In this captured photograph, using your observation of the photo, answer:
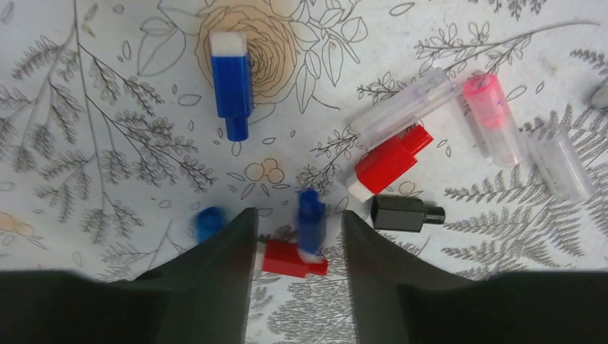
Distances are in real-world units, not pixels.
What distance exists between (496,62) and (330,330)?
17.5cm

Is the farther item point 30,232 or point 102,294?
point 30,232

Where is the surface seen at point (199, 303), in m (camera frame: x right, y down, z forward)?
(-0.023, 0.027, 0.066)

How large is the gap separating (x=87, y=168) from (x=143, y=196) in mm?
27

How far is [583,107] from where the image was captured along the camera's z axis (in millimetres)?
127

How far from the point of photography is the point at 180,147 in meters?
0.138

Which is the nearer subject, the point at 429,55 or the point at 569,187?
the point at 429,55

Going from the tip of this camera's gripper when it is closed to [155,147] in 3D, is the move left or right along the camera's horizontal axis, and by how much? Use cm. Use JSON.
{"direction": "left", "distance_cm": 6.5}

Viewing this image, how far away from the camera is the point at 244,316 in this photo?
0.117 metres

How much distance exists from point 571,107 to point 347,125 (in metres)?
0.093

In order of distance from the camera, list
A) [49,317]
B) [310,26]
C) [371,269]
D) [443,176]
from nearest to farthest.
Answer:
1. [49,317]
2. [371,269]
3. [310,26]
4. [443,176]

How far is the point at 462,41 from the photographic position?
0.116 m

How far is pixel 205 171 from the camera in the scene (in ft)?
0.471

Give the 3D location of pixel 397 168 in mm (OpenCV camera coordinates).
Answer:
(38, -3, 129)

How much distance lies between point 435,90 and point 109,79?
5.10 inches

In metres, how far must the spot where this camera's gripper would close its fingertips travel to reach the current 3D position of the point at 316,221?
0.008

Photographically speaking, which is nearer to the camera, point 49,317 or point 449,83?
point 49,317

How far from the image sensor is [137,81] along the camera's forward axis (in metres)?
0.124

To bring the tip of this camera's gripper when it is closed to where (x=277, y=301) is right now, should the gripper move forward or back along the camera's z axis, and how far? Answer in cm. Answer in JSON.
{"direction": "forward", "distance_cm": 3.7}

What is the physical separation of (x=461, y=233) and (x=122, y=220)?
17.6 cm

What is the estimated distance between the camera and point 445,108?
0.128 meters

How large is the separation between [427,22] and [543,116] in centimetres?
6.6

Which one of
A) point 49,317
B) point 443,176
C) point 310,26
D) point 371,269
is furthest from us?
point 443,176

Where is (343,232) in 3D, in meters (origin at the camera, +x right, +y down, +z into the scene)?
(0.018, 0.027, 0.147)

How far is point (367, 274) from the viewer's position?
0.298 ft

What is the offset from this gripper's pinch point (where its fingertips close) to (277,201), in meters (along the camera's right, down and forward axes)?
(-0.011, -0.006, 0.002)

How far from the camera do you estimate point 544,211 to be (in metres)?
0.152
